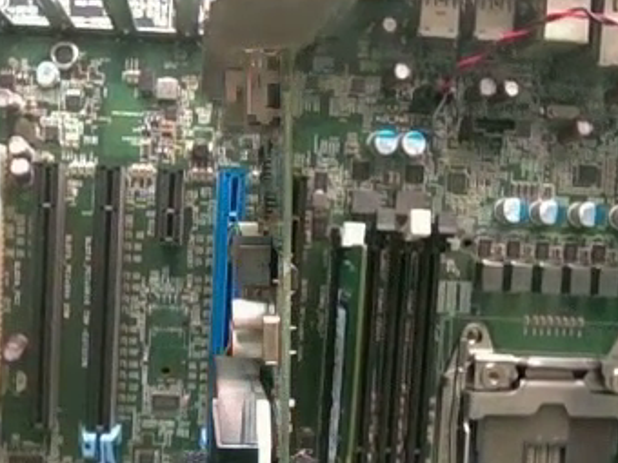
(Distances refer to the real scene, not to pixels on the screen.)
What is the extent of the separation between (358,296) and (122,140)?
94 millimetres

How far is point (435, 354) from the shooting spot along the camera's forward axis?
10.09 inches

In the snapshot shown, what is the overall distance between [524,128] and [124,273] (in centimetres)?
14.7

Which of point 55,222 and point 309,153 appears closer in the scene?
point 55,222

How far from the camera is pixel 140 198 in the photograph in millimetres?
239

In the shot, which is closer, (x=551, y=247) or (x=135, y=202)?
(x=135, y=202)

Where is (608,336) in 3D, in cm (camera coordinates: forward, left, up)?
(26.7, -10.5, -3.8)

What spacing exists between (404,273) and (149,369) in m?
0.093

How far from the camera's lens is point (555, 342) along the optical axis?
0.864 ft

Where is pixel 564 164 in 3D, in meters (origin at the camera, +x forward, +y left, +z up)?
(0.262, -0.088, 0.023)

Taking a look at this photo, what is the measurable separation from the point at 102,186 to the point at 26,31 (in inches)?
2.33

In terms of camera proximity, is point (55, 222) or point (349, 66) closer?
point (55, 222)

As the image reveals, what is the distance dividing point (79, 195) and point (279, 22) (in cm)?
13.3

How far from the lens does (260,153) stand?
0.243 meters

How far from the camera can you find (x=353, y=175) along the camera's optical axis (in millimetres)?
250

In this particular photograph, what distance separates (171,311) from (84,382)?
39 millimetres

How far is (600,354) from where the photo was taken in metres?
0.267

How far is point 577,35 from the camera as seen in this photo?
23.1cm

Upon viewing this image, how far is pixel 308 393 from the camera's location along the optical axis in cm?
24.8

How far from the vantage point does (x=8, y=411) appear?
0.233m

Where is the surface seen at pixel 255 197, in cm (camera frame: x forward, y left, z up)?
(24.7, 1.9, 1.2)
